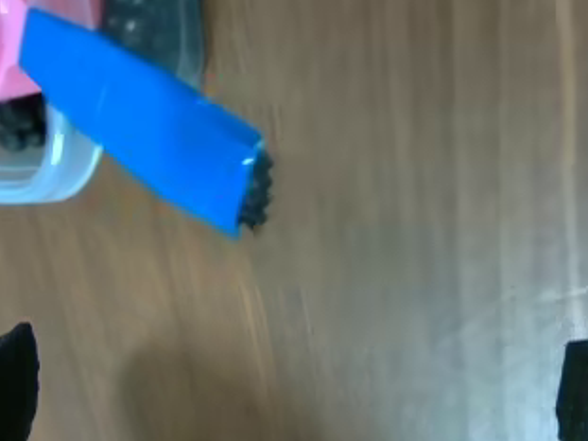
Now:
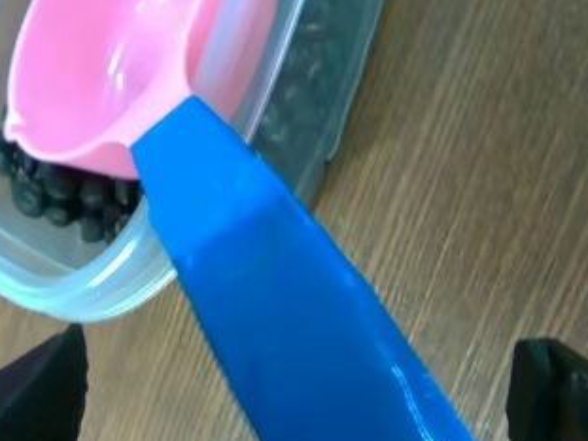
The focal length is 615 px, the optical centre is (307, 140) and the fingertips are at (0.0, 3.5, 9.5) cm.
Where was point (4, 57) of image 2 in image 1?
out of view
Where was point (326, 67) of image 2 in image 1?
out of view
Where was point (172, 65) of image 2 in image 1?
out of view
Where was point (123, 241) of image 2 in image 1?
[51, 133]
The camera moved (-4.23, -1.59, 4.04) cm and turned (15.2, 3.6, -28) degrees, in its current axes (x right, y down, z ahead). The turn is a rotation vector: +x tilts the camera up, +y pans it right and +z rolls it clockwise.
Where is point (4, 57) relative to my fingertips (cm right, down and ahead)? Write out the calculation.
In image 1: out of view, so can't triangulate
Estimated depth ~ 18.7 cm
Right of the camera = (x - centre x) * depth / focal length = (4 - 307) * 18.7 / 615 = -9.2 cm
Down from the camera = (y - centre y) * depth / focal length = (57 - 140) * 18.7 / 615 = -2.5 cm
From the fingertips = (right, down, depth) - fingertips = (-9.2, -2.5, 18.7) - (0.0, 3.5, 9.5) = (-9.2, -6.0, 9.2) cm
Would the fingertips close on that exact spot? no
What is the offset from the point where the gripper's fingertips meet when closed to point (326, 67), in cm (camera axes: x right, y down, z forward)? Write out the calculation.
In image 1: out of view, so can't triangulate
Estimated depth ~ 16.1 cm
Right of the camera = (x - centre x) * depth / focal length = (326 - 307) * 16.1 / 615 = 0.5 cm
Down from the camera = (y - centre y) * depth / focal length = (67 - 140) * 16.1 / 615 = -1.9 cm
From the fingertips = (right, down, depth) - fingertips = (0.5, -1.9, 16.1) - (0.0, 3.5, 9.5) = (0.5, -5.4, 6.6) cm
Would the fingertips close on that exact spot? no
